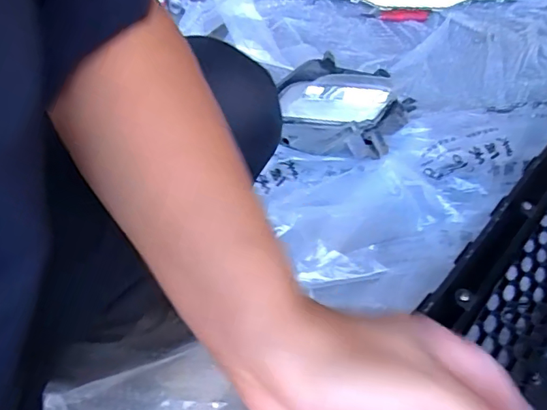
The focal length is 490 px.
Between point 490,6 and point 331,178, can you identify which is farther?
point 490,6

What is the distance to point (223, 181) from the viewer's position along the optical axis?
0.257m

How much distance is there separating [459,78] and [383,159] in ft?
1.030

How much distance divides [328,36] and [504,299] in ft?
2.499

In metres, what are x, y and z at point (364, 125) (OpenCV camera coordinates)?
(0.160, -0.139, 0.865)

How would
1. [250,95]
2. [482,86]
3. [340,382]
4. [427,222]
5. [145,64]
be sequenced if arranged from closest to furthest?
[340,382], [145,64], [250,95], [427,222], [482,86]

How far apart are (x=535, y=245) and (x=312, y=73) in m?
0.478

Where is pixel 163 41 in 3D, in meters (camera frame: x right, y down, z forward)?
(-0.061, -0.090, 0.273)

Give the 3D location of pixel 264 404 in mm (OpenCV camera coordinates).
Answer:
(-4, 93, 231)

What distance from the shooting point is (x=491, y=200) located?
834 millimetres

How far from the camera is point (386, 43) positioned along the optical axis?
1157mm

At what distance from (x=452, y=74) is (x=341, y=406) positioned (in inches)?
39.02

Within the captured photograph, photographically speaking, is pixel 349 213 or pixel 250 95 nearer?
pixel 250 95

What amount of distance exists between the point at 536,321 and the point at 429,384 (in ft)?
1.742

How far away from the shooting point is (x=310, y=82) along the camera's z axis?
0.931 meters

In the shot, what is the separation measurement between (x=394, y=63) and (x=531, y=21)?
40.8 centimetres

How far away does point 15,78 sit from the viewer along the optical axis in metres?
0.174

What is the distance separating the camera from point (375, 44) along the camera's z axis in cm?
115.7

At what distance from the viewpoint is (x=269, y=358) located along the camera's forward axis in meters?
0.216

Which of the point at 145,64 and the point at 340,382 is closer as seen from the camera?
the point at 340,382

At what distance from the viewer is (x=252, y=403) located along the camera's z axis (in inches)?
9.22

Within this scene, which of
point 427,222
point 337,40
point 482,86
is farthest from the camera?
point 337,40

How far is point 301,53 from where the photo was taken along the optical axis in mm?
1094
